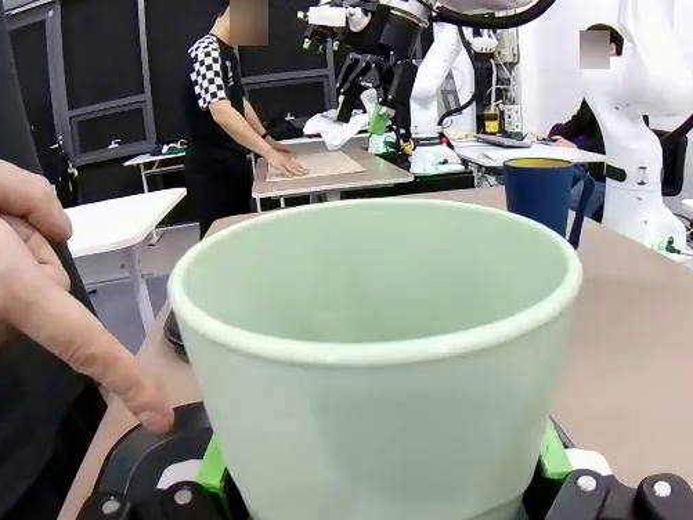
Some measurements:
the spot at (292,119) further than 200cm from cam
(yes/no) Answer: Yes.
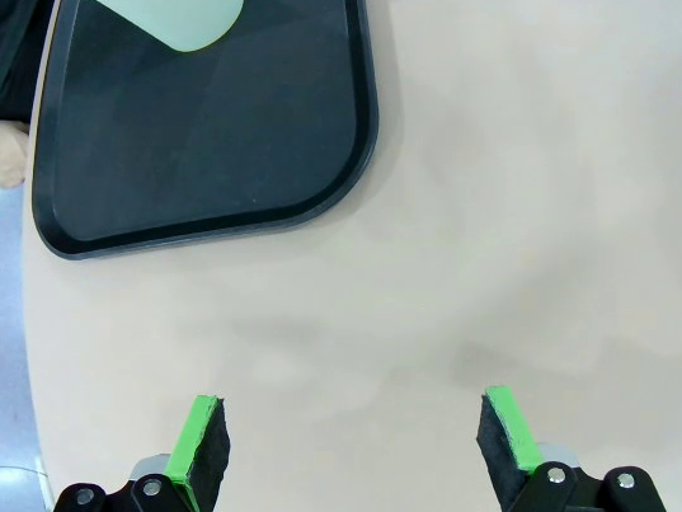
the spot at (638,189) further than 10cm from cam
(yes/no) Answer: Yes.
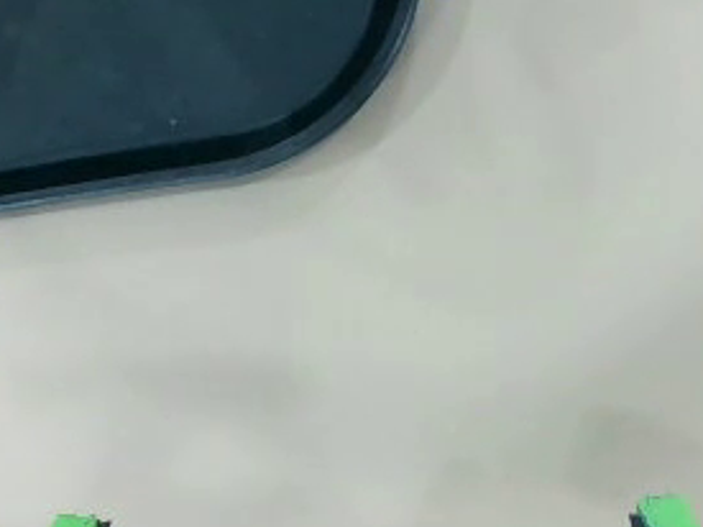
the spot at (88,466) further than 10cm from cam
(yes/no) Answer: Yes.
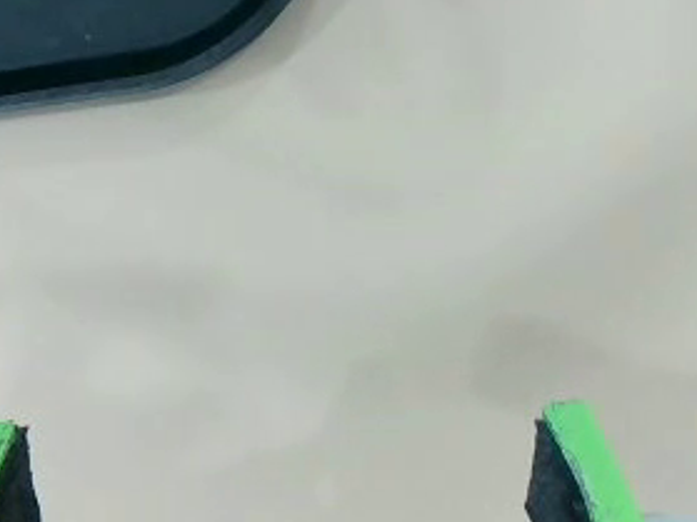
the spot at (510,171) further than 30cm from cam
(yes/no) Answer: No.
